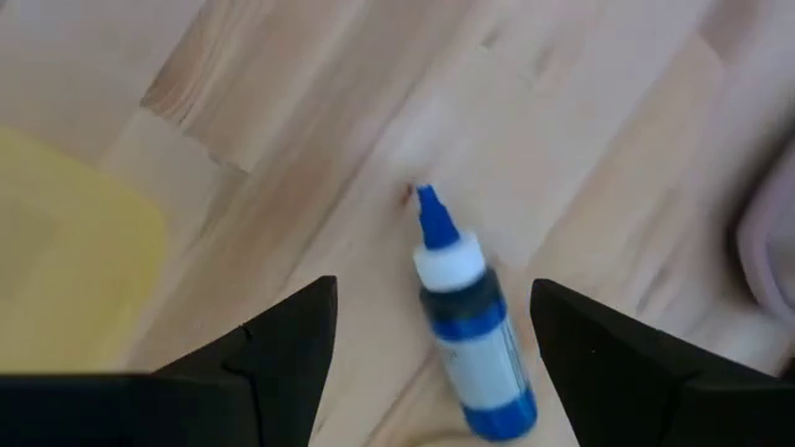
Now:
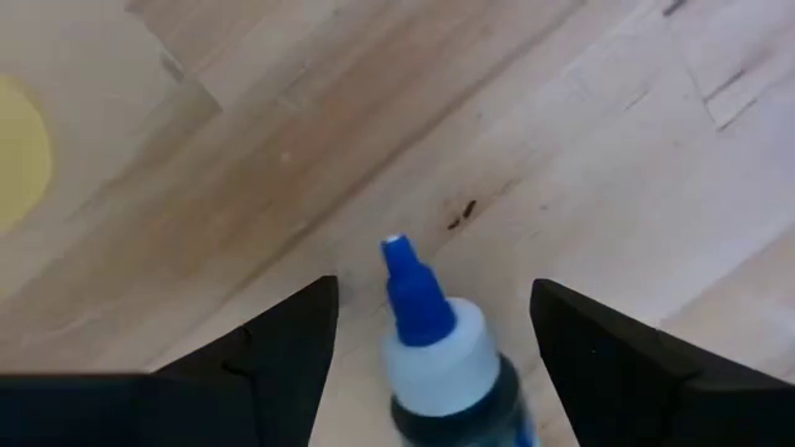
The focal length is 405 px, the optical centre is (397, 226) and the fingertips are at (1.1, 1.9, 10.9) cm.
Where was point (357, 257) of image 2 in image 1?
[351, 234]
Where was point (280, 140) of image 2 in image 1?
[288, 179]
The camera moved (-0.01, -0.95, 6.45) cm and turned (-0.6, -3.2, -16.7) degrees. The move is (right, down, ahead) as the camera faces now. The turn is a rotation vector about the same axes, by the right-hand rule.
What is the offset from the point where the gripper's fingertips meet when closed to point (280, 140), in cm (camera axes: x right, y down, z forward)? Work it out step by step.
Match in image 1: (288, 179)
Lens distortion: small
Corrected for the turn = (288, 179) rotated by (0.6, 3.2, 16.7) degrees = (330, 150)
Shift in x = 330 - 280 = 50 px
Pixels from centre = 330 - 397 = -67 px
Depth = (focal length · move right - pixels from centre · move ahead) / shift = (405 · (-0.01) - (-67) · 6.45) / 50 = (-4.05 - (-432.15)) / 50 = 428.1 / 50 = 8.6 cm
Right of the camera = (x - centre x) · depth / focal length = (280 - 397) · 8.6 / 405 = -2.5 cm
Down from the camera = (y - centre y) · depth / focal length = (140 - 226) · 8.6 / 405 = -1.8 cm
Offset = (right, down, depth) - fingertips = (-2.5, -1.8, 8.6) - (1.1, 1.9, 10.9) = (-3.6, -3.7, -2.3) cm
Between the fingers? no
